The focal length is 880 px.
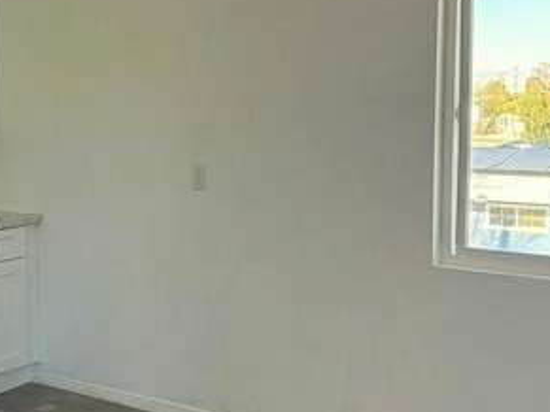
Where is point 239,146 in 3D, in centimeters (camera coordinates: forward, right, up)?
(379, -16, 26)

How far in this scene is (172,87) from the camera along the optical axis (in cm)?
395

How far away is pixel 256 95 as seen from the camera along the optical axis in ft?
12.2

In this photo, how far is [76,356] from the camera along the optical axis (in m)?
4.45

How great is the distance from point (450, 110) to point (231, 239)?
3.62ft

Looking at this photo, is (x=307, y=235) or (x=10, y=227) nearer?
(x=307, y=235)

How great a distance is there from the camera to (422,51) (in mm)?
3332

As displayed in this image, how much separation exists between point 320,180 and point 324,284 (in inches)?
16.8

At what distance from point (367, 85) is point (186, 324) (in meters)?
1.40

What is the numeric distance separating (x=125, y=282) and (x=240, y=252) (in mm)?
704

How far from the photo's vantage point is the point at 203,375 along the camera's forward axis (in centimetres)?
403

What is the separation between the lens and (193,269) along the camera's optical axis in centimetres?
399

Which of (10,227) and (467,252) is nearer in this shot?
(467,252)

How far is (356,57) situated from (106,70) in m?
1.31

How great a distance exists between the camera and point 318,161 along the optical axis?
359 cm

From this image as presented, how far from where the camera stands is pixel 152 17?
397cm

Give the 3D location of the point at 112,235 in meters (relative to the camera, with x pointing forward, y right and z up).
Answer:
(4.24, -0.79, -0.14)

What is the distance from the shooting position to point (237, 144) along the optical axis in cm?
379

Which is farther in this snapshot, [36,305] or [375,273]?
[36,305]

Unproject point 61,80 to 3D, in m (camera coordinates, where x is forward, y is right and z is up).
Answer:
(4.31, -1.06, 0.63)

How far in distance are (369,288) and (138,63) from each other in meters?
1.49
